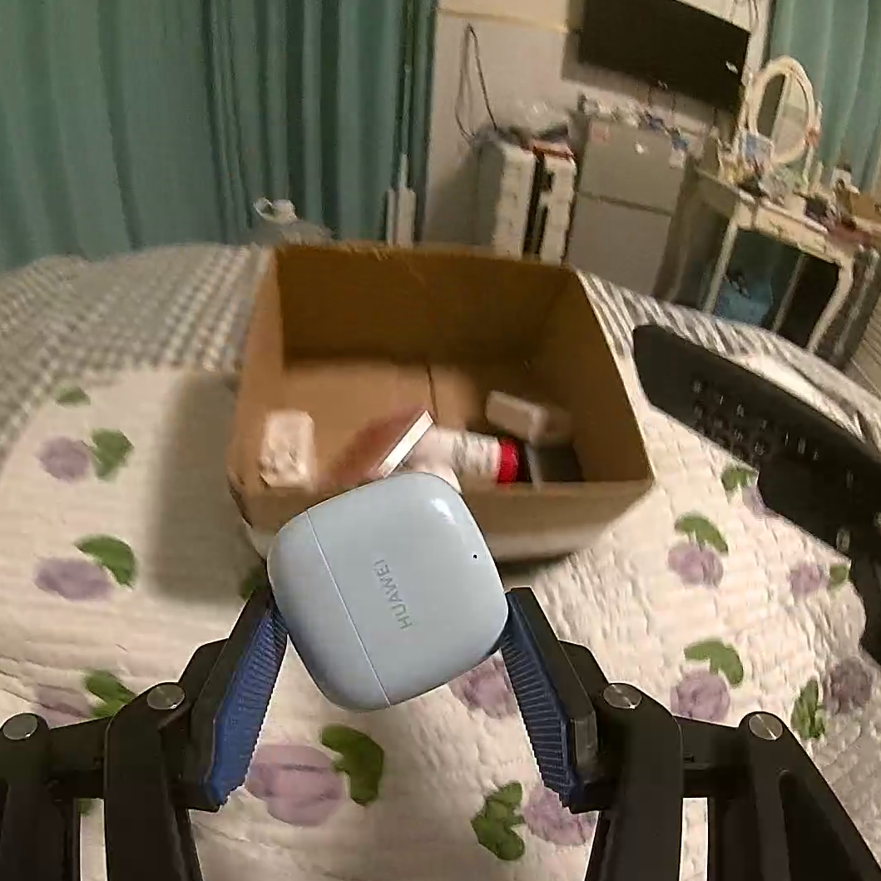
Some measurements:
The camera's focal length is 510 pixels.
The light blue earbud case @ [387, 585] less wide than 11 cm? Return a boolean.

true

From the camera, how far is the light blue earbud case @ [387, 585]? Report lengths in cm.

about 9.9 cm

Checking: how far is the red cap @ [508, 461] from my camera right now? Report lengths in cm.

about 32.8 cm

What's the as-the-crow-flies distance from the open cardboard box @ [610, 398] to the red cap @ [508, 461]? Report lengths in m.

about 0.078 m

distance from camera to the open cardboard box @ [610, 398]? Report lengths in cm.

about 29.5 cm

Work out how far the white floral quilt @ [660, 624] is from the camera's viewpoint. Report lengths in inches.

about 11.3 in

